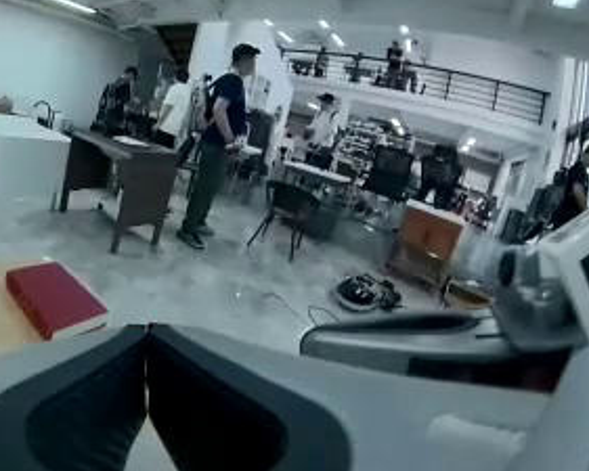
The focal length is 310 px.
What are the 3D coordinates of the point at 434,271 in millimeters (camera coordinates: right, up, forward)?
(1517, -399, 3691)

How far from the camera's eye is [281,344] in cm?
183.3

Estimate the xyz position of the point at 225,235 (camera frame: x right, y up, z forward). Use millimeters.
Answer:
(-656, -10, 3107)

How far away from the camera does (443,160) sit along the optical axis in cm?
398.2

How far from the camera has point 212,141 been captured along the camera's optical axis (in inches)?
91.35

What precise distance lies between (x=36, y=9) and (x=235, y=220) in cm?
477.0

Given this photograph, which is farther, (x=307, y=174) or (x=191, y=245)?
(x=307, y=174)

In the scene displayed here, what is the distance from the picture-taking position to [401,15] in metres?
3.350

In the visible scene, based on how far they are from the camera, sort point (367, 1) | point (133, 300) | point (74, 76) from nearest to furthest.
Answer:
1. point (133, 300)
2. point (367, 1)
3. point (74, 76)

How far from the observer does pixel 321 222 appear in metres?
4.071

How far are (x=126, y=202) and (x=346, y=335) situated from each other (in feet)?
6.651

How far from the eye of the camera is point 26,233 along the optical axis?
1630 millimetres

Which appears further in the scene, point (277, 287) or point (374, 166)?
point (374, 166)

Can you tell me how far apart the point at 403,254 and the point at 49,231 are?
3.529 meters

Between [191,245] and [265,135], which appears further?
[265,135]

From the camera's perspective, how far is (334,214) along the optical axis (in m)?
4.055

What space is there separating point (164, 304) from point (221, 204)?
2.570m

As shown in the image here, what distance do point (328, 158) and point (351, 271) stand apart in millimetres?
1820

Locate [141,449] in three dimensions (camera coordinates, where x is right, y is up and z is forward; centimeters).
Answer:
(-43.1, -74.4, 91.7)

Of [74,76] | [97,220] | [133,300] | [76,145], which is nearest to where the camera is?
[133,300]

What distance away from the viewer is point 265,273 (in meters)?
2.641

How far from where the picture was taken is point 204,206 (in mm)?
2564

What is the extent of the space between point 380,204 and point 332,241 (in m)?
1.180
